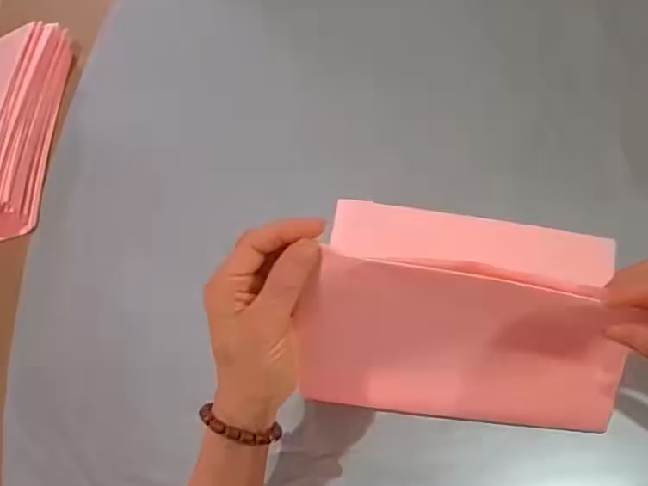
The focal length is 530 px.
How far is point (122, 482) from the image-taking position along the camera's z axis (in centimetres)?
43.5

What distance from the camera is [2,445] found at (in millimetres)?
462

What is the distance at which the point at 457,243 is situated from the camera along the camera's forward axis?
0.420m

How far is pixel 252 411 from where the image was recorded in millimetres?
302

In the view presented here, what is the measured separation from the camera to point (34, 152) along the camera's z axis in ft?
1.816

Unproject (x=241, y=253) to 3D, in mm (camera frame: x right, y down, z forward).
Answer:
(-46, 5, 298)

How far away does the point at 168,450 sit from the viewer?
17.65 inches

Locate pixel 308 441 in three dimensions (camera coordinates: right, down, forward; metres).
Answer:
(-0.015, 0.162, 0.415)

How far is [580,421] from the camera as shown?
37.3cm

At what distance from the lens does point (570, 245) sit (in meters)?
0.409

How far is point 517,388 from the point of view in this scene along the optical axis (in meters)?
0.377

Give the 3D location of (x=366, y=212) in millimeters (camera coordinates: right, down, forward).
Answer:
(38, -28, 477)
